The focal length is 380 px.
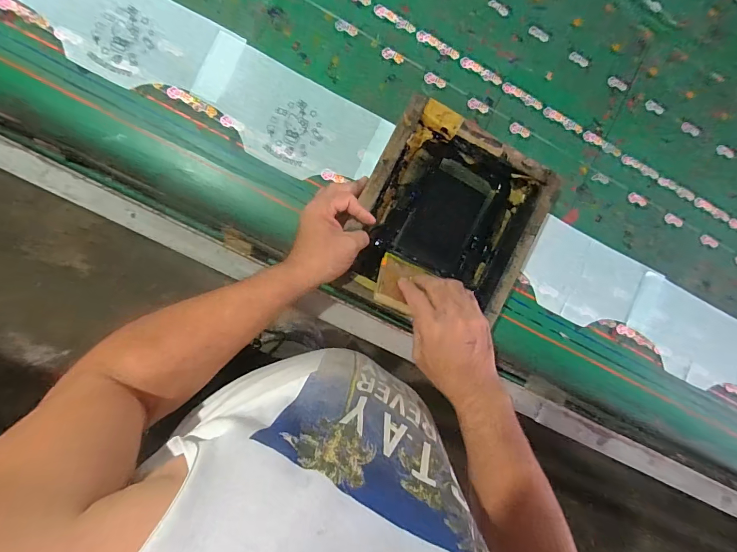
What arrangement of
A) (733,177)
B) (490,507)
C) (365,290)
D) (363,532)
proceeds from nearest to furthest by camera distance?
(363,532) → (490,507) → (365,290) → (733,177)

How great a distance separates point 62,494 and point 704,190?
36.81 inches

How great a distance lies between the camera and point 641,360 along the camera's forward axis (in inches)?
24.75

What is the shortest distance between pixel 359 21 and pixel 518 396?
622mm

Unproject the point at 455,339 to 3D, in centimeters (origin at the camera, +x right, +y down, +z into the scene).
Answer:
(9.7, 7.1, 42.7)

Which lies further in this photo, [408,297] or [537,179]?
[537,179]

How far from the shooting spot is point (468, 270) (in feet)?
1.91

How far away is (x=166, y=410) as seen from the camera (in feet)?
1.30

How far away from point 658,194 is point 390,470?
24.87 inches

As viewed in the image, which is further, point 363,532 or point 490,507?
point 490,507

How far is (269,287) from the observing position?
432 mm

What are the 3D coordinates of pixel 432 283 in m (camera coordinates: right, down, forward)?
(0.078, 0.010, 0.465)

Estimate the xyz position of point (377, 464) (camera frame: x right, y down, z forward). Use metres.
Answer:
(0.007, 0.156, 0.316)

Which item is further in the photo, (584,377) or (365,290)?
(584,377)

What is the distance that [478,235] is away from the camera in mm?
589

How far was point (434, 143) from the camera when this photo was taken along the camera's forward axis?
0.57m

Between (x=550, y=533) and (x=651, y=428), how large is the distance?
0.42 meters

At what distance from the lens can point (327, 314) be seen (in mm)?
550

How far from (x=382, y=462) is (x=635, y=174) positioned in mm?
621

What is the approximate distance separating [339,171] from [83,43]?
0.37 metres

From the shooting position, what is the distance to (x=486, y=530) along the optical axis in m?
0.40

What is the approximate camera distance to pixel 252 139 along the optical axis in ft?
1.74

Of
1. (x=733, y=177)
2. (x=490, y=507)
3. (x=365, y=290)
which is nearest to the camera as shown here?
(x=490, y=507)
